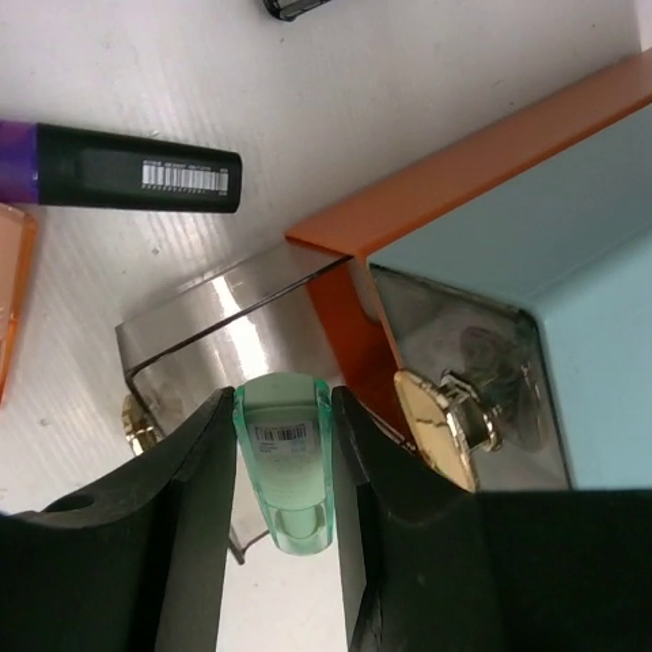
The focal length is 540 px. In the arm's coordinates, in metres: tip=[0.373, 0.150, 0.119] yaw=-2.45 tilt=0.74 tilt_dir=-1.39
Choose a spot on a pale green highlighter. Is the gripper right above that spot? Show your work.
Pale green highlighter: at (284, 455)
Spot straight below the gripper: (285, 399)
Offset right in the picture ≈ -0.002 m
Offset up in the picture ≈ -0.014 m
Picture right, in the arm's axes = (cos(yaw), sin(yaw)) = (cos(-2.45), sin(-2.45)) = (-0.770, -0.638)
Picture up, in the arm's axes = (-sin(yaw), cos(yaw)) = (0.638, -0.770)
Move = offset right * picture right + offset up * picture up = -0.002 * (-0.770, -0.638) + (-0.014) * (0.638, -0.770) = (-0.007, 0.012) m
Goal = tip + move = (0.373, 0.150) + (-0.007, 0.012) = (0.366, 0.162) m
Distance to move = sqrt((-0.007)^2 + 0.012^2) = 0.014 m
Lined up (within 0.02 m)? 0.014 < 0.02, so yes
